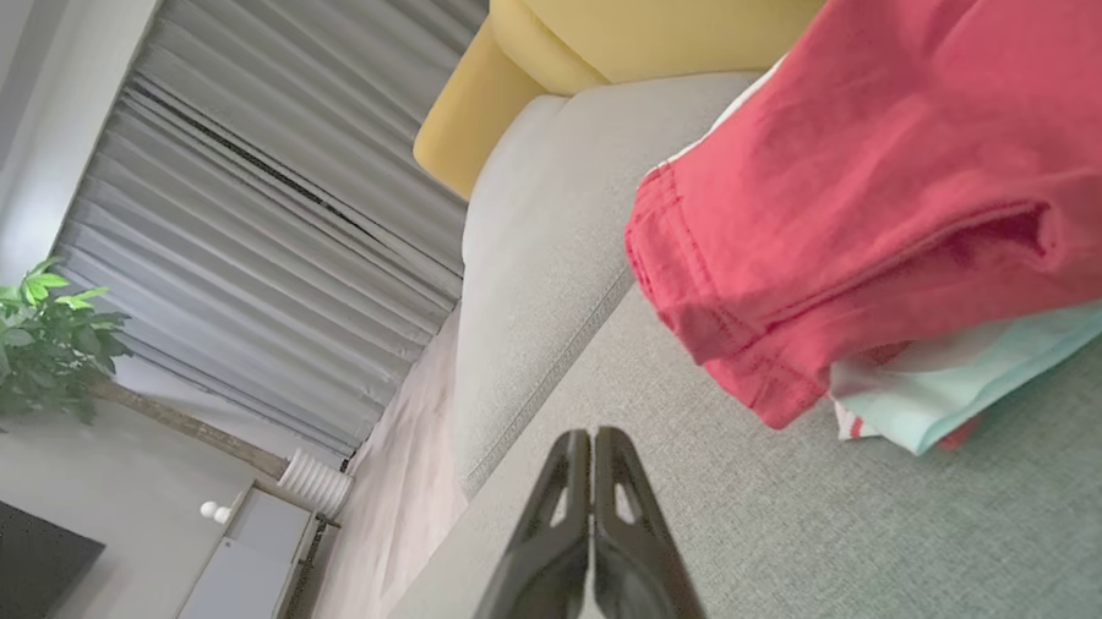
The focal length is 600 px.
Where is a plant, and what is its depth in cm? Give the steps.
Position in the image: (38, 343)
Edges: (28, 273), (43, 411)
Span in pixels = √((43 - 28)² + (411 - 273)²) = 139 px
Real span ≈ 67.2 cm
Distance from the camera = focal length × real span / span in pixels = 600 × 67.2 / 139 = 290.1 cm
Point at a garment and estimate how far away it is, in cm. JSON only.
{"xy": [1029, 135], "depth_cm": 13.9}
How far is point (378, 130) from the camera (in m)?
3.293
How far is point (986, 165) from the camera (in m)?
0.136
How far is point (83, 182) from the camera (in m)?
3.178
